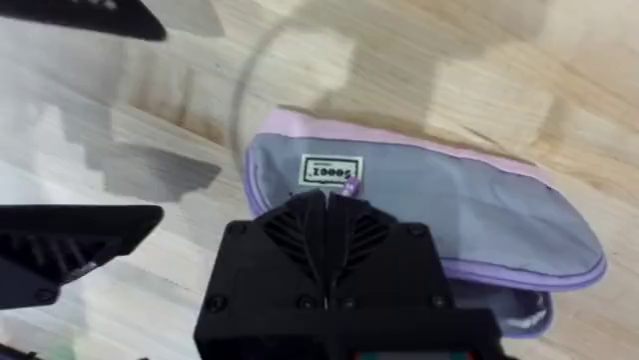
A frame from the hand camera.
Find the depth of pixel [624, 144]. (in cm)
26.0 cm.
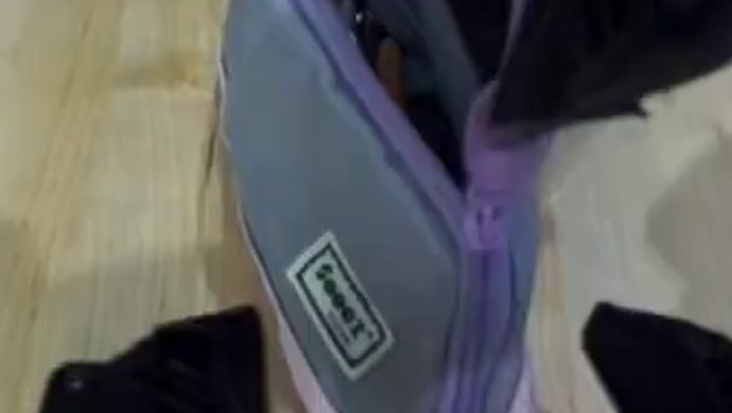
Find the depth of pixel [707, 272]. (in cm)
31.8 cm.
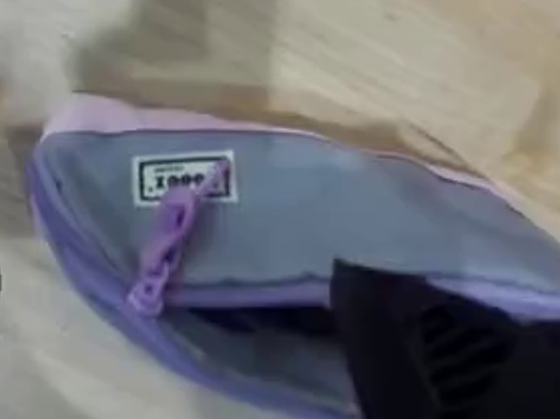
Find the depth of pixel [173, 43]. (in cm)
31.4 cm.
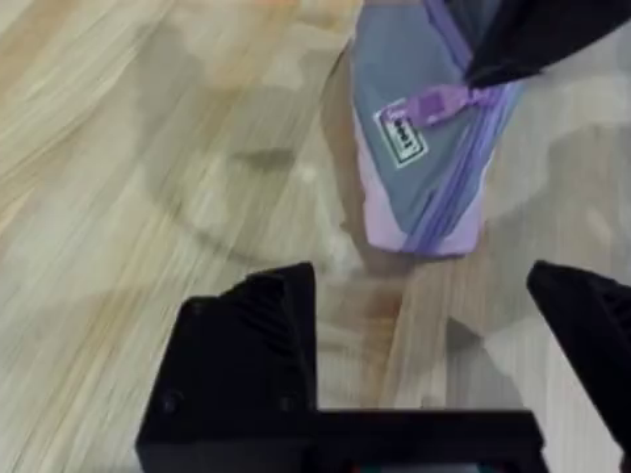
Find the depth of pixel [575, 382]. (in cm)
27.5 cm.
